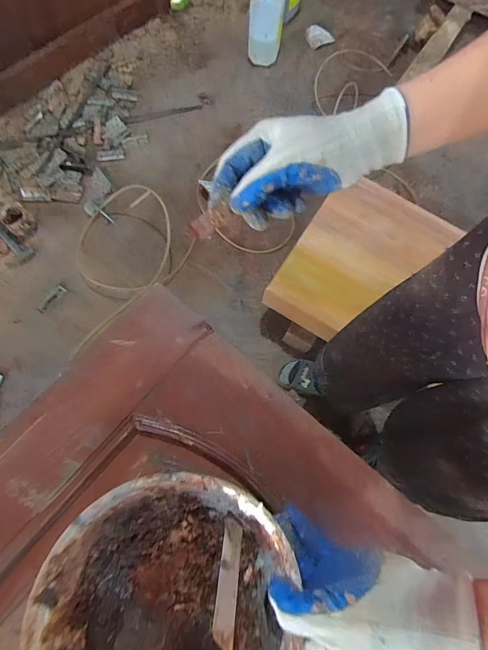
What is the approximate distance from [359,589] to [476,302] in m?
0.321

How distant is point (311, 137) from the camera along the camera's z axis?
0.279m

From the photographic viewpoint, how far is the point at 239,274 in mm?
1264

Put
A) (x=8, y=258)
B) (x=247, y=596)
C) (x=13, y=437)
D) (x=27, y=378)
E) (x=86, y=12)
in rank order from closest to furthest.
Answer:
1. (x=247, y=596)
2. (x=13, y=437)
3. (x=27, y=378)
4. (x=8, y=258)
5. (x=86, y=12)

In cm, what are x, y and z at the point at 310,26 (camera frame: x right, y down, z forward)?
(32.2, -143.7, 164.0)

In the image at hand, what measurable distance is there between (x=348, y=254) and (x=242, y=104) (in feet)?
2.882

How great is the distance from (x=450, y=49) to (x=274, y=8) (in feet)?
2.850

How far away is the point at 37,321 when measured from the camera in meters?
1.129

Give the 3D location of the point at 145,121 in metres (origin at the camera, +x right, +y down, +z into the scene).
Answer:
(-0.419, -0.863, 1.442)

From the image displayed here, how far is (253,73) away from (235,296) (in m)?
1.058

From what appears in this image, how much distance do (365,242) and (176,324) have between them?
80.3 centimetres

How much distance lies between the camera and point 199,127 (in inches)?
55.38

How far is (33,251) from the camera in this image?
3.988 feet

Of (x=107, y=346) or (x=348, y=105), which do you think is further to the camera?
(x=348, y=105)

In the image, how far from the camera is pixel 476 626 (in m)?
0.221

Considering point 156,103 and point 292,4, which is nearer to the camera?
point 156,103

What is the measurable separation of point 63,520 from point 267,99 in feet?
5.239

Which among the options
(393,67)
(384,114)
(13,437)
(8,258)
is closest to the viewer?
(384,114)

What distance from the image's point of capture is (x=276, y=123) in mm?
291

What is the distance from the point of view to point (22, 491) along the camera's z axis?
34.3 cm

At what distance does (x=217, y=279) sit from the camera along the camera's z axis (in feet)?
4.089

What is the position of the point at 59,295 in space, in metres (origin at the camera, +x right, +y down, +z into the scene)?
(-0.638, -0.101, 1.177)

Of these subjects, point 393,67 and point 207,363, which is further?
point 393,67
